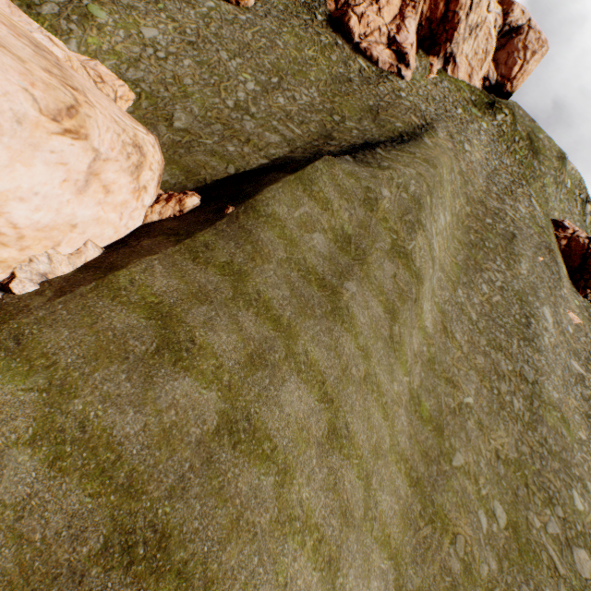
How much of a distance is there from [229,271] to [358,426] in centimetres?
816

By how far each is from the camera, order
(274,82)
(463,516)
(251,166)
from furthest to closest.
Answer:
(274,82) > (251,166) > (463,516)

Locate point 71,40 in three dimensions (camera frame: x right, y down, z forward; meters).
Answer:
(-16.22, -18.50, 21.41)

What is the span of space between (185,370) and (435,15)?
55058 millimetres

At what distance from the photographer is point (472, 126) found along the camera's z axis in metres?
40.0

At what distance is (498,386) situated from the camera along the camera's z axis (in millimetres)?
20203

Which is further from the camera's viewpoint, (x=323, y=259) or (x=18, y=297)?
(x=323, y=259)

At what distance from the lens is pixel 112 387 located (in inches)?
321

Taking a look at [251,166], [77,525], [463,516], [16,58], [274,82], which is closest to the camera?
[77,525]

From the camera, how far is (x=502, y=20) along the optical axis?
142 feet

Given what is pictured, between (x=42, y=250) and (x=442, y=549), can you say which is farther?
(x=442, y=549)

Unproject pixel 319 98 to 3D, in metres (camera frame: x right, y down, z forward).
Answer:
(2.52, -20.33, 30.47)

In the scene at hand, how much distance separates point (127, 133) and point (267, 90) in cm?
2102

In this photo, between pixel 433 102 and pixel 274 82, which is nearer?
pixel 274 82

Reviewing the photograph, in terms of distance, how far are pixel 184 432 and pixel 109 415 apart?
201 centimetres

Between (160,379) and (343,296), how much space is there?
27.1 feet

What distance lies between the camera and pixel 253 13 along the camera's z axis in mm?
32188

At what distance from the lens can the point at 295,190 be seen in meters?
15.2

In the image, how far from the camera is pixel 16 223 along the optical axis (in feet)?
29.3

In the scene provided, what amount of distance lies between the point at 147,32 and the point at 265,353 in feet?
98.6

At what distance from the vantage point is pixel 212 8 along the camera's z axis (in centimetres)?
2923

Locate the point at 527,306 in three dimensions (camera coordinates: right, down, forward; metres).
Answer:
(20.30, 0.93, 25.83)

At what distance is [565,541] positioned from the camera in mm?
16422
